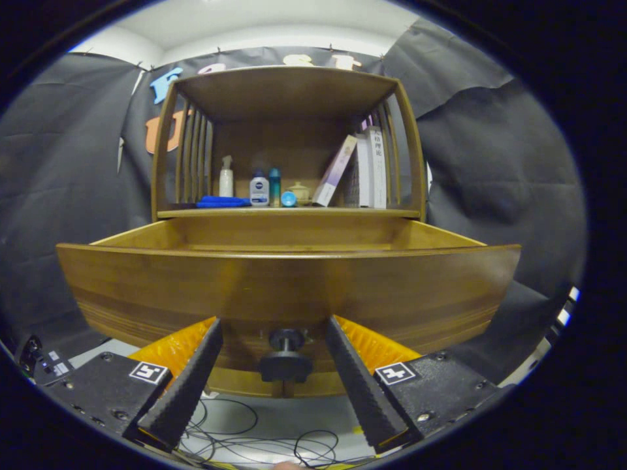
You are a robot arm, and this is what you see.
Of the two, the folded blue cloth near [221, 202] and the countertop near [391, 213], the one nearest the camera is the countertop.
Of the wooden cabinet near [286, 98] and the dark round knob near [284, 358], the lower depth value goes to the dark round knob.
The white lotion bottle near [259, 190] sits 25 inches from the camera.
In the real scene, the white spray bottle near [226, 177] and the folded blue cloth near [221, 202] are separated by 6 inches, point to point.
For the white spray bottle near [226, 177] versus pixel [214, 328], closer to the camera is pixel [214, 328].
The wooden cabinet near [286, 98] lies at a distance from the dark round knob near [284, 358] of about 27 inches.
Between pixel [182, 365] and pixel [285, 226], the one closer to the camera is pixel [182, 365].
